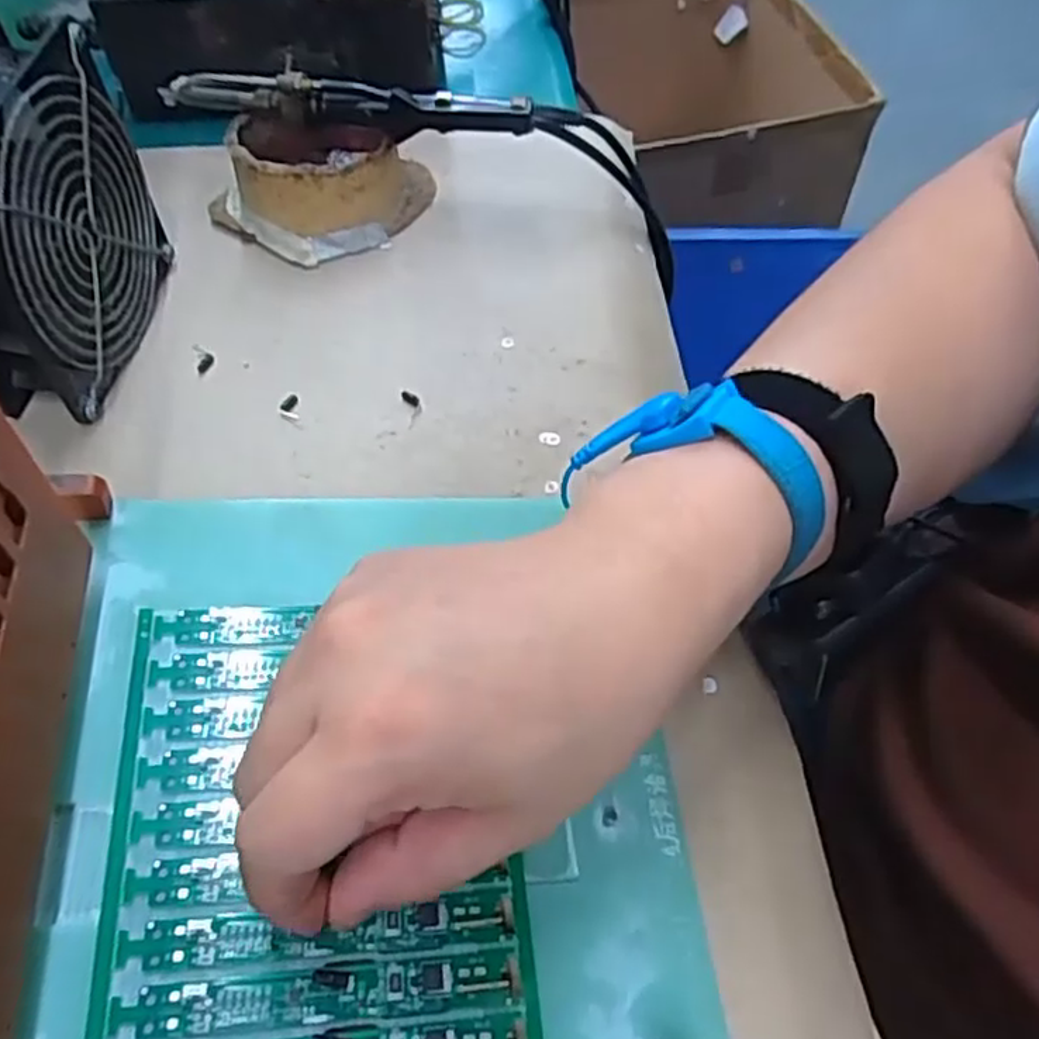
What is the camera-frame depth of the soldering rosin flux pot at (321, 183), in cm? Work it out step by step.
Edges: (233, 177), (435, 198)
True span across the view ≈ 10.5 cm
Apparent span = √((435 - 233)² + (198 - 177)²) = 203 px
Focal length ≈ 870 px
Distance from the camera = focal length · true span / apparent span = 870 · 10.5 / 203 = 45.0 cm
